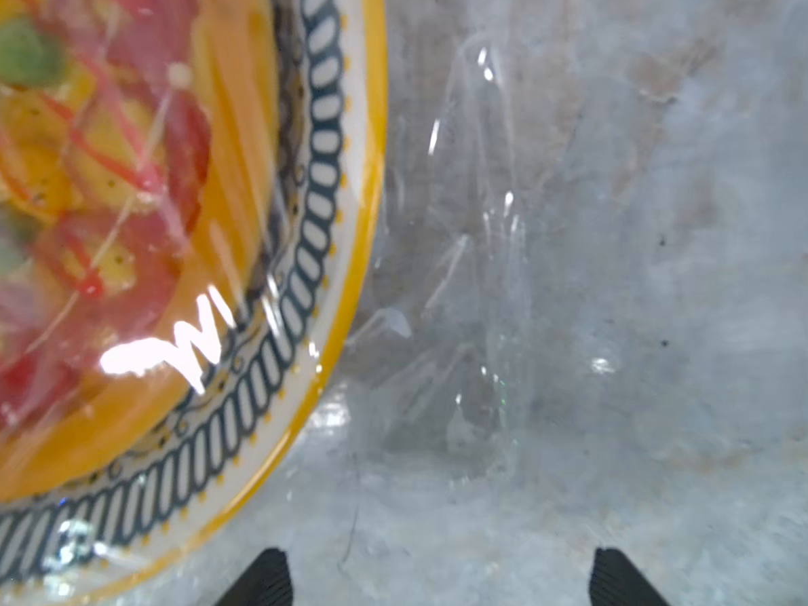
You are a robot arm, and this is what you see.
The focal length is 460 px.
> Could you estimate how far the plate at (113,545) is from the fingertips of the gripper? Give it in centimeters. Roughly is fine.
8cm away.
